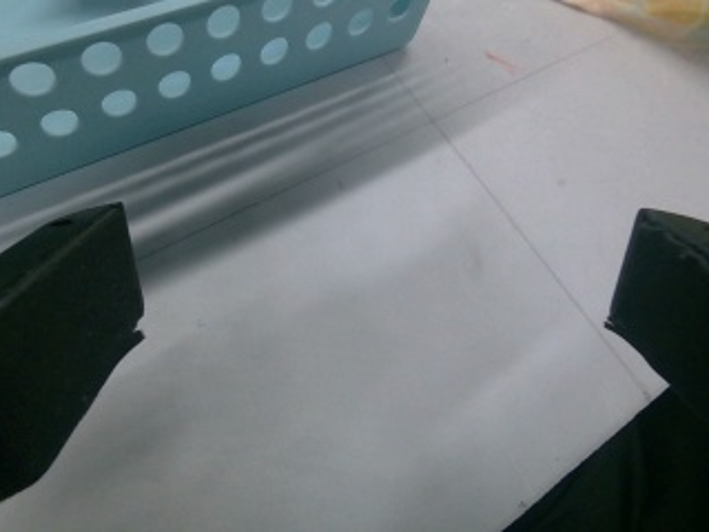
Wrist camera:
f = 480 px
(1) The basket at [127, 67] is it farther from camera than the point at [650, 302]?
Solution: Yes
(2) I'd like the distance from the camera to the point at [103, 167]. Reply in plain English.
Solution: Maybe 14 cm.
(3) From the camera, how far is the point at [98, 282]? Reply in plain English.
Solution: 7 cm, roughly.
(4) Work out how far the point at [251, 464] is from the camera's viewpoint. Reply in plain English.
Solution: Approximately 12 cm.
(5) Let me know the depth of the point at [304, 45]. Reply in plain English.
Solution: Approximately 14 cm.
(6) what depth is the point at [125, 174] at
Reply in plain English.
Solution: About 14 cm from the camera.
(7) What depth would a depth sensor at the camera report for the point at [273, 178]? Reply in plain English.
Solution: Approximately 15 cm.
